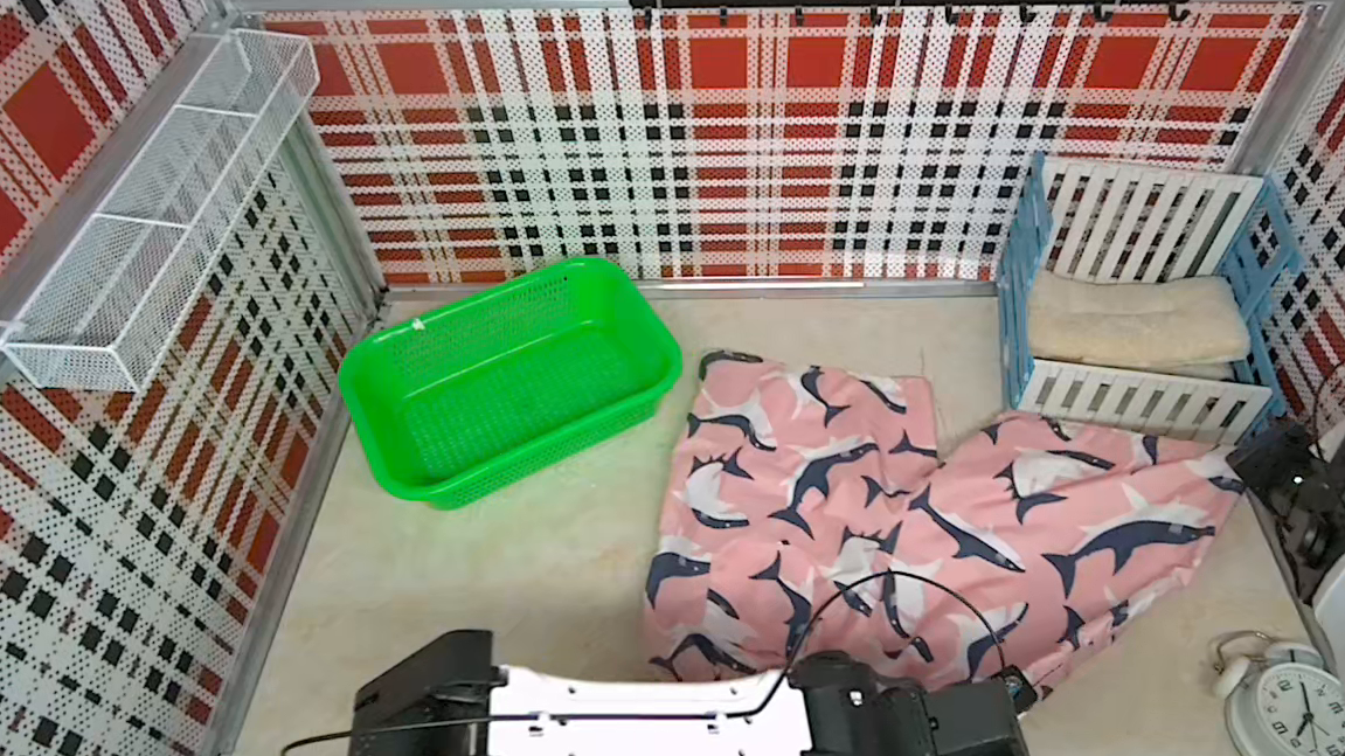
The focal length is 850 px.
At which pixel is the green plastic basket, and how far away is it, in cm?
(473, 400), 111.0 cm
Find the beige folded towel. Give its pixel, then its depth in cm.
(1100, 325), 110.0 cm
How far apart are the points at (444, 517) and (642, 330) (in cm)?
32.8
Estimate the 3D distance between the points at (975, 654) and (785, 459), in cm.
32.0
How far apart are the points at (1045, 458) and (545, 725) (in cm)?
70.8
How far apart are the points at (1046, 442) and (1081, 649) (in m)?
0.29
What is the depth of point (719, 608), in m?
0.92
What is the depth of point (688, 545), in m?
0.96
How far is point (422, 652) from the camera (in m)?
0.46
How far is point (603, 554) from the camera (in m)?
0.97
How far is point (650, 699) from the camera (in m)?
0.47
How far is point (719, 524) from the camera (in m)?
0.99
